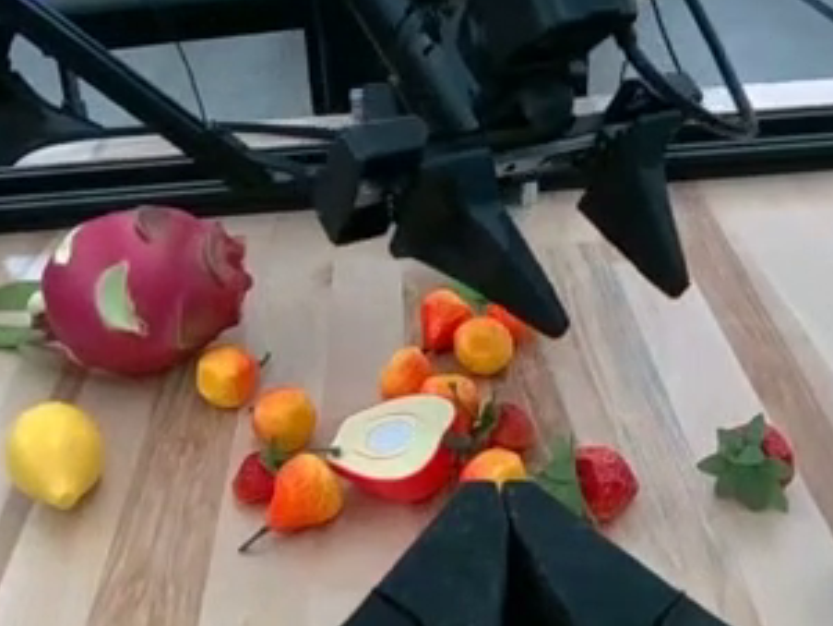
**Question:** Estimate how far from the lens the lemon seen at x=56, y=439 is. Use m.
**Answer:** About 0.403 metres.

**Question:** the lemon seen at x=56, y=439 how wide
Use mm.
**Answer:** Just about 41 millimetres.

